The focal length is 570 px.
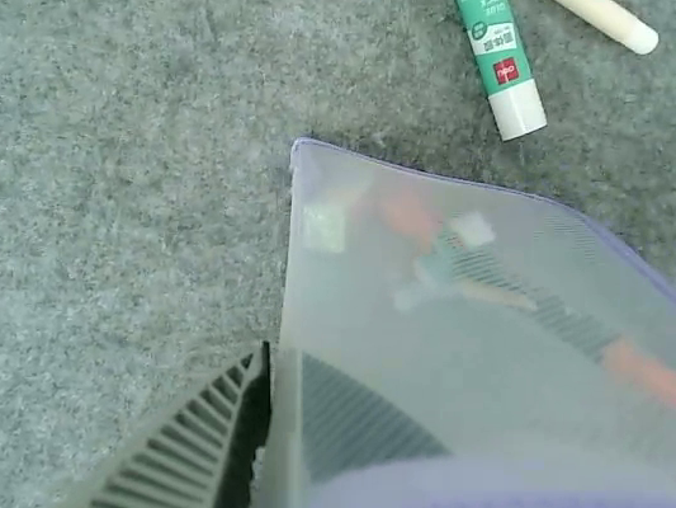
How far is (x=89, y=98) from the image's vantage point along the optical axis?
0.232 meters

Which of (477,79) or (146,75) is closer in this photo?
(146,75)

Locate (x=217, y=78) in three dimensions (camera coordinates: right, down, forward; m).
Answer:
(-0.050, -0.073, 0.240)

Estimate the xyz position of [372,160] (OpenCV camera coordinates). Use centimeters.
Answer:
(1.5, -4.1, 25.2)

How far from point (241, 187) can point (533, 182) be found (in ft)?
0.439

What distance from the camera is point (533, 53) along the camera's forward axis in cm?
26.5

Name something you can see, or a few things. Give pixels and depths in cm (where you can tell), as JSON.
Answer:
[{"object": "translucent pouch", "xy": [473, 344]}, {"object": "green-and-white glue stick", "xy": [497, 45], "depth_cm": 24.6}, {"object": "white pen", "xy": [581, 0], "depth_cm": 25.9}]

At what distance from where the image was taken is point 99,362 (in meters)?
0.239

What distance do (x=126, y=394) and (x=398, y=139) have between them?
16.2cm

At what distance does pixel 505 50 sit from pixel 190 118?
13.5 centimetres

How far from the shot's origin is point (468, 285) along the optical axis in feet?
0.717

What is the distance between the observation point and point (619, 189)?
0.278 m

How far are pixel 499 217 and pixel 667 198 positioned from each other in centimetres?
9.6

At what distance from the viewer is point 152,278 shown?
0.791ft

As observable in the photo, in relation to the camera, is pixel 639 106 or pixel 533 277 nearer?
pixel 533 277

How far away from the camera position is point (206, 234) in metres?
0.244

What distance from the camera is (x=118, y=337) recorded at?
240 millimetres

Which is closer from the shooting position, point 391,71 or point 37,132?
point 37,132
